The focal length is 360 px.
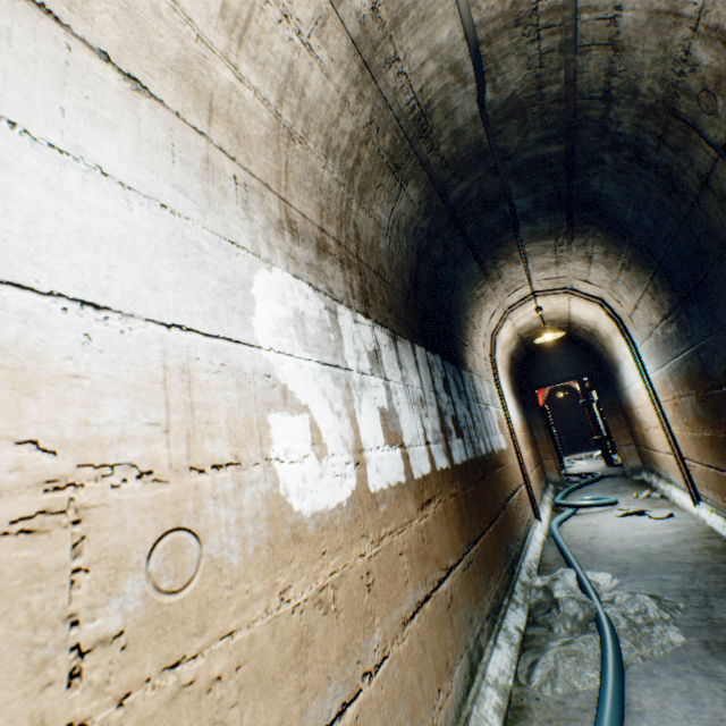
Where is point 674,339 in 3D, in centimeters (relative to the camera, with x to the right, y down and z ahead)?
(265, -20, 309)

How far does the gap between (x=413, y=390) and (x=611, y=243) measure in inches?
102

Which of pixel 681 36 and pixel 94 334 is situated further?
pixel 681 36

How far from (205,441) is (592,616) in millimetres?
2638

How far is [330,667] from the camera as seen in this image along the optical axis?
37.6 inches

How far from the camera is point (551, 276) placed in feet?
15.1

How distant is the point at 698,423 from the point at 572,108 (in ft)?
9.47

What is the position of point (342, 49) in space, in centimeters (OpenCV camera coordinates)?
(-9, -135, 156)

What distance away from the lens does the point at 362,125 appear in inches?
72.7

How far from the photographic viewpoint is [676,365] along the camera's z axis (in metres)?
3.25

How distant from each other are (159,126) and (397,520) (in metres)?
1.56

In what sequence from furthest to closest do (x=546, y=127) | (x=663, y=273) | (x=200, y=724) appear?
1. (x=663, y=273)
2. (x=546, y=127)
3. (x=200, y=724)

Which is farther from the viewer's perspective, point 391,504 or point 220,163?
point 391,504

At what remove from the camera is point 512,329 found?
6.10 meters

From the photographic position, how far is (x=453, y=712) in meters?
1.43

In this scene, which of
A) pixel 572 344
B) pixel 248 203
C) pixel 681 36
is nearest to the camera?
pixel 248 203

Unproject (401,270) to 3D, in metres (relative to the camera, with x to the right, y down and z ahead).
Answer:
(0.26, -0.64, 2.50)

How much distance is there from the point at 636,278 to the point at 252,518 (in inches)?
155

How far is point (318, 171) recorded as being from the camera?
5.49 feet

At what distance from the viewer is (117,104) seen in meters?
0.89

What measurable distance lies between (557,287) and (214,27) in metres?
4.87

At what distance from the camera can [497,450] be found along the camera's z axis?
384 cm

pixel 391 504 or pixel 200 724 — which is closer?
pixel 200 724
